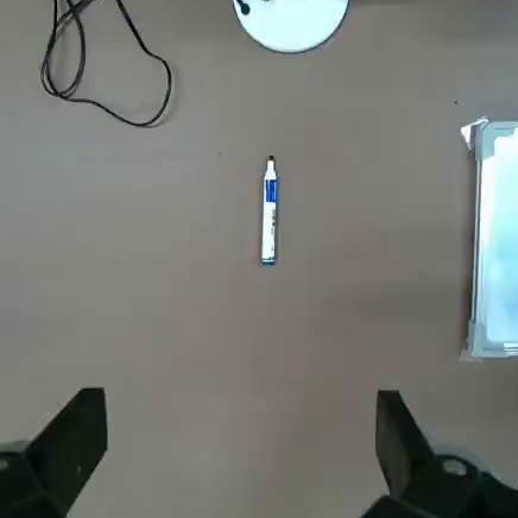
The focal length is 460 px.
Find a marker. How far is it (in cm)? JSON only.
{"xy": [270, 178], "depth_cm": 57.7}
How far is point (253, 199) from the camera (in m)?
0.587
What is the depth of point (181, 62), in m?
0.569
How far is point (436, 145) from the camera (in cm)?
57.3
